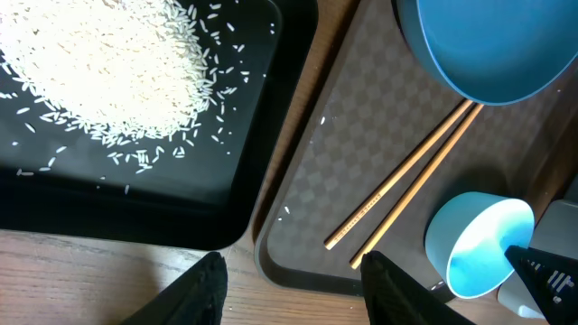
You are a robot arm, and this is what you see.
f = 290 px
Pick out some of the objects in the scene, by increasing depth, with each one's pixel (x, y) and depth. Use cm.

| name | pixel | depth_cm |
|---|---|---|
| white rice pile | [118, 71] | 19.0 |
| black baking tray | [53, 181] | 19.8 |
| gray checkered tray | [376, 105] | 26.1 |
| blue bowl | [489, 51] | 27.4 |
| light blue cup | [467, 241] | 35.6 |

